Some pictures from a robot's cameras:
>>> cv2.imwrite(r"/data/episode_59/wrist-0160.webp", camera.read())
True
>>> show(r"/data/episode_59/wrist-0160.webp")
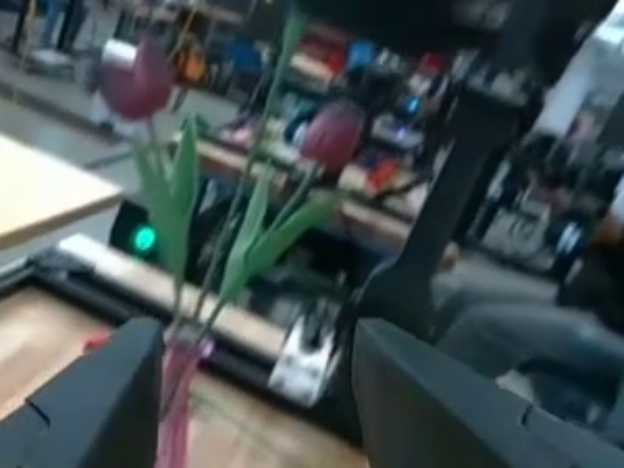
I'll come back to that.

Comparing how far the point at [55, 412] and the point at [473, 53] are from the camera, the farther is the point at [473, 53].
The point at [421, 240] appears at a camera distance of 25.5 in.
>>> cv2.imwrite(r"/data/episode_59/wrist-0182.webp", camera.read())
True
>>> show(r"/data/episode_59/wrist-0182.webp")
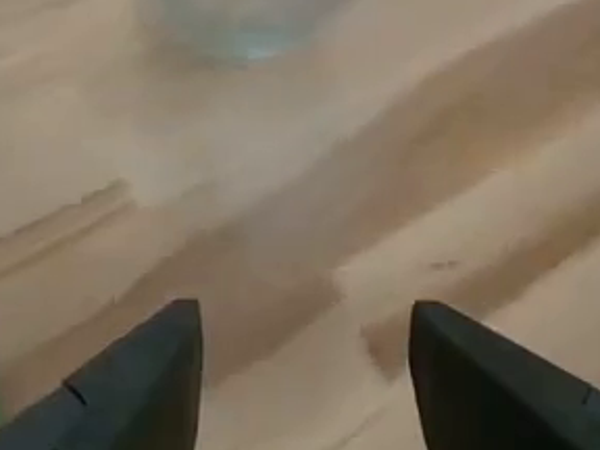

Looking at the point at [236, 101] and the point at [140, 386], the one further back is the point at [236, 101].
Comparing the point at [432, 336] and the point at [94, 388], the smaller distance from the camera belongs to the point at [94, 388].
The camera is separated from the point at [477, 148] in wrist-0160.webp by 23.4 in.
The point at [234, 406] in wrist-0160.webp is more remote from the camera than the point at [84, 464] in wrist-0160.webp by 23.8 in.
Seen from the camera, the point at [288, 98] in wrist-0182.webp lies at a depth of 9.1 in.
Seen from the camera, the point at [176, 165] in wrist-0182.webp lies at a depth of 8.4 in.
